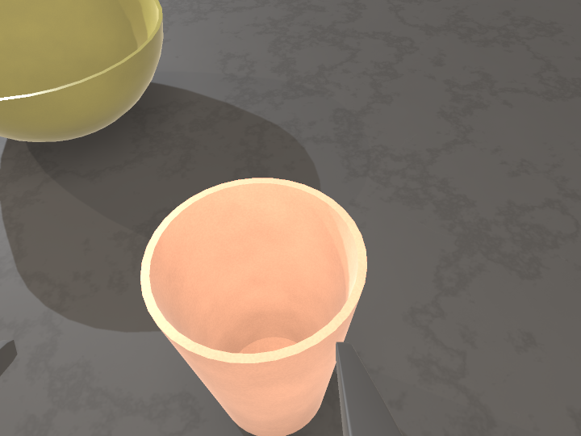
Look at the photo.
To center on the bowl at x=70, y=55, the arm must translate left.
For the fingertips to be even with the cup, the arm must advance 13 centimeters.
The lateral move that lines the hand up with the point at x=134, y=270 is 8 centimeters to the left.
The side-to-side move that centers the gripper on the point at x=445, y=427 is 10 centimeters to the right.
Along the tool axis, the point at x=134, y=270 sits beyond the tool tip by 19 centimeters.
Seen from the wrist camera, the point at x=495, y=274 is offset from the fingertips by 14 centimeters to the right.
